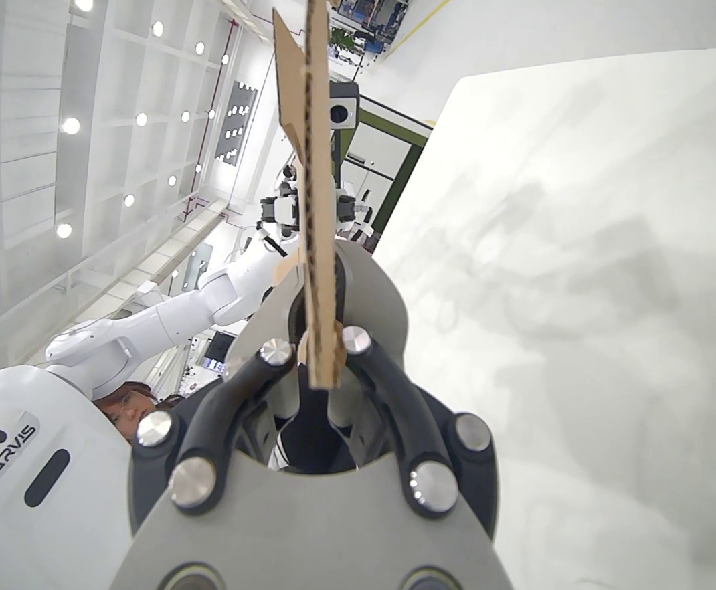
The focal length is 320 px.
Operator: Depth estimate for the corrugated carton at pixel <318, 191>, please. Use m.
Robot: 0.08 metres
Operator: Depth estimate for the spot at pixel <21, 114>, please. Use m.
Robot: 2.82 metres
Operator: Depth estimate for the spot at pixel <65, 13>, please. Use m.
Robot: 2.68 metres
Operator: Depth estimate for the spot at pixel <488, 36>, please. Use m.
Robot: 1.94 metres
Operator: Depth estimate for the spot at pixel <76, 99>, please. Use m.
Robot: 3.34 metres
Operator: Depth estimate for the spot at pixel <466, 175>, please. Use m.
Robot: 0.45 metres
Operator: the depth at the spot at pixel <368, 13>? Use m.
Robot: 4.86 metres
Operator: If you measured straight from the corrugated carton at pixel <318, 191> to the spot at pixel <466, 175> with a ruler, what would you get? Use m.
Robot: 0.43 metres
